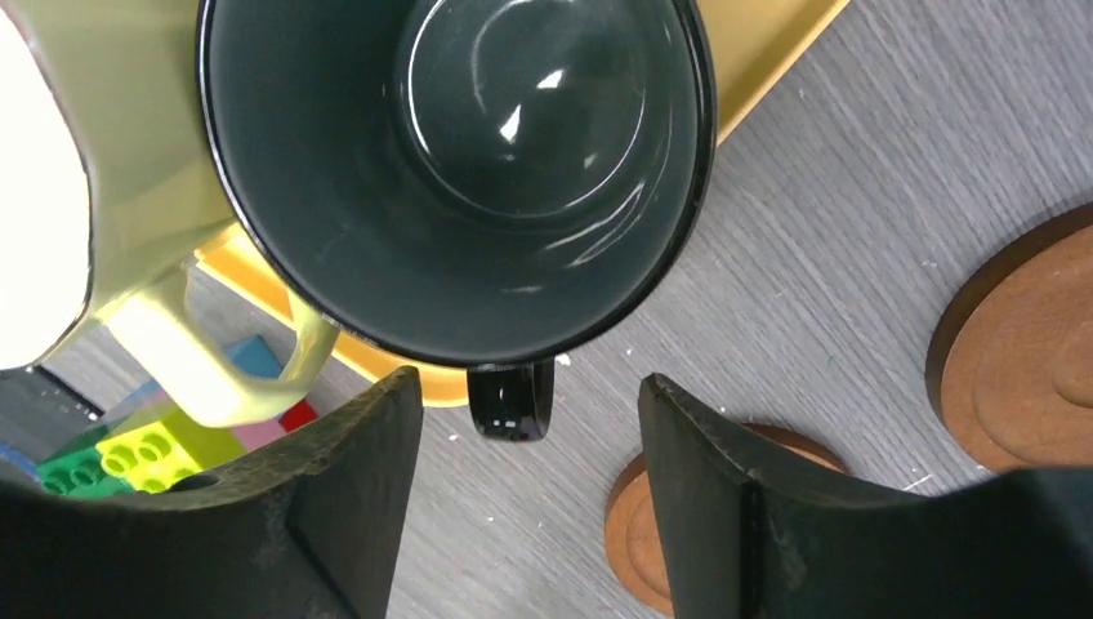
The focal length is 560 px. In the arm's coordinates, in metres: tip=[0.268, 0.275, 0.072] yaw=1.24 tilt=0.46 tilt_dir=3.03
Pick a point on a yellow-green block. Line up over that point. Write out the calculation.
Yellow-green block: at (161, 448)
Spot straight below the gripper: (528, 384)
Error right in the picture ≈ -0.123 m
Error up in the picture ≈ -0.037 m
Picture right, in the arm's axes = (cos(yaw), sin(yaw)) = (cos(1.24), sin(1.24)) = (0.325, 0.946)
Picture up, in the arm's axes = (-sin(yaw), cos(yaw)) = (-0.946, 0.325)
Move = error right × picture right + error up × picture up = -0.123 × (0.325, 0.946) + (-0.037) × (-0.946, 0.325) = (-0.005, -0.128) m
Target = tip + move = (0.268, 0.275) + (-0.005, -0.128) = (0.263, 0.147) m
Length of the move = √((-0.005)² + (-0.128)²) = 0.128 m
Lined up already (within 0.02 m)? 0.128 ≥ 0.02, so no
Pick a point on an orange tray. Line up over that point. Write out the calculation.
Orange tray: at (764, 31)
Spot straight below the gripper: (528, 384)
Error right in the picture ≈ 0.061 m
Error up in the picture ≈ 0.087 m
Picture right, in the arm's axes = (cos(yaw), sin(yaw)) = (cos(1.24), sin(1.24)) = (0.325, 0.946)
Picture up, in the arm's axes = (-sin(yaw), cos(yaw)) = (-0.946, 0.325)
Move = error right × picture right + error up × picture up = 0.061 × (0.325, 0.946) + 0.087 × (-0.946, 0.325) = (-0.062, 0.086) m
Target = tip + move = (0.268, 0.275) + (-0.062, 0.086) = (0.206, 0.361) m
Length of the move = √((-0.062)² + 0.086²) = 0.106 m
Lined up already (within 0.02 m)? 0.106 ≥ 0.02, so no
